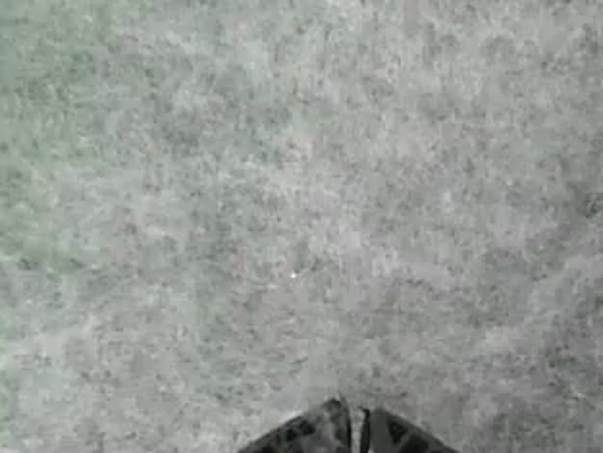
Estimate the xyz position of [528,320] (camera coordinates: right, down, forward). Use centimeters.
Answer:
(4.0, 1.7, 15.0)

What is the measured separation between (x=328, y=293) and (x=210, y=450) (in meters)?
0.032

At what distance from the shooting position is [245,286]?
0.148 metres

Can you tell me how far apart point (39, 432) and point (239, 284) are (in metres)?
0.038

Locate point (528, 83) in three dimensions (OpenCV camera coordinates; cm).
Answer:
(4.2, -2.7, 16.1)

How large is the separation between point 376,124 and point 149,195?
0.136 ft

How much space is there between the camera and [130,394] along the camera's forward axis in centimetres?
14.2

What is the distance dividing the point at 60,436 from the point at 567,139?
102 mm

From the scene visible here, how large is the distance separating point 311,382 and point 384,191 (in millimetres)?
36

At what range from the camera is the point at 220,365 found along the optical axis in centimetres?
14.4

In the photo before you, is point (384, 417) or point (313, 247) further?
point (313, 247)

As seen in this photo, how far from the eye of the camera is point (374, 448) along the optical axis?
0.121 meters

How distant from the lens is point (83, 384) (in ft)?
0.467

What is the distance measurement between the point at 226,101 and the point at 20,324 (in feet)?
0.164

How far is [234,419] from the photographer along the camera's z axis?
5.61 inches

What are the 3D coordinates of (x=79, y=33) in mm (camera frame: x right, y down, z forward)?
(-37, -32, 156)

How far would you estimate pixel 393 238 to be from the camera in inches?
5.99

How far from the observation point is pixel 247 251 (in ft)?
0.491

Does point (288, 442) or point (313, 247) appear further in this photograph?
point (313, 247)

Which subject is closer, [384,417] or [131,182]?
[384,417]

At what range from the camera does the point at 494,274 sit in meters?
0.152
